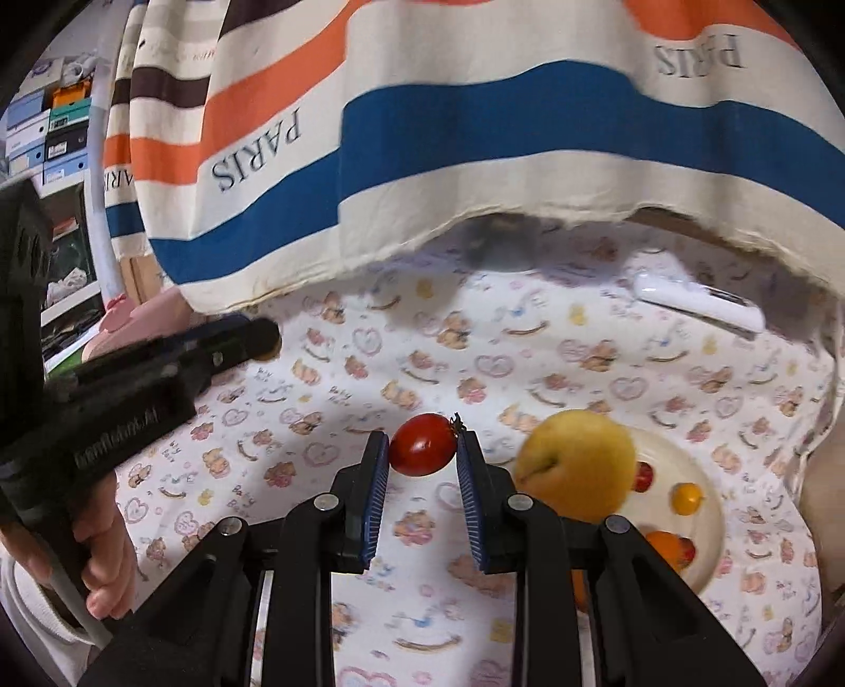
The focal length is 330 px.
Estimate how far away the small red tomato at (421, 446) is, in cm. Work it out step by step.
Physical size ~ 2.3 cm
Opposite edges: (408, 420), (434, 472)
Size in the image = sqrt((434 - 408)**2 + (472 - 420)**2) = 58 px
Depth = focal length * physical size / size in the image = 330 * 2.3 / 58 = 13.1 cm
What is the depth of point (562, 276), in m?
0.27
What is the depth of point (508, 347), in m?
0.28
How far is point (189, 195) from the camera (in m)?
0.29
